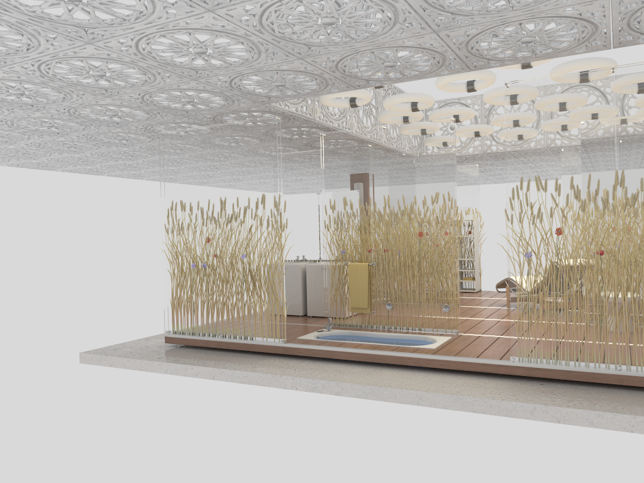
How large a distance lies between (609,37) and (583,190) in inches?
49.8

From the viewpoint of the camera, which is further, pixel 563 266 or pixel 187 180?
pixel 187 180

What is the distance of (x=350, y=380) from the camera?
535cm

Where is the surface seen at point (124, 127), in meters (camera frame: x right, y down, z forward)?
(-2.73, -1.58, 7.70)

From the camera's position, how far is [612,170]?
4.77 m

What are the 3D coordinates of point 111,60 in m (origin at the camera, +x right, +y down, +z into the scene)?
(-1.82, -1.57, 4.82)

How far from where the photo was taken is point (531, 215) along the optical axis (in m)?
5.09

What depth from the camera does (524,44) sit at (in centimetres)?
472

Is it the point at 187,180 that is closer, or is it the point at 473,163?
the point at 187,180

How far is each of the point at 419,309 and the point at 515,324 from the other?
1.84 m

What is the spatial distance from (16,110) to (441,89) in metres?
5.10

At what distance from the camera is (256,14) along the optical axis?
3.91m

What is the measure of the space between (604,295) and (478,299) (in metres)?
5.28

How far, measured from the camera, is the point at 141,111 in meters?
6.78

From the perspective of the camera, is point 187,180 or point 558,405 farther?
point 187,180

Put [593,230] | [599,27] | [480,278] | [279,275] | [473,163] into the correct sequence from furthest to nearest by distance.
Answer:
[473,163] > [480,278] > [279,275] > [593,230] > [599,27]

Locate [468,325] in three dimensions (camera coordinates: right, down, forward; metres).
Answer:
(1.93, 1.10, 7.32)

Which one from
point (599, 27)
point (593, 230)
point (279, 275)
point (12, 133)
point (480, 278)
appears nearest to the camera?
point (599, 27)

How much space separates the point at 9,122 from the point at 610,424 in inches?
295

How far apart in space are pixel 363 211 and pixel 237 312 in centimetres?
206

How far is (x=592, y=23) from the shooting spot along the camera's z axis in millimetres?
4254

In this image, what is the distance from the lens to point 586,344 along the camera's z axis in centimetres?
489

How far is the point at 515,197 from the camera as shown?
515 centimetres
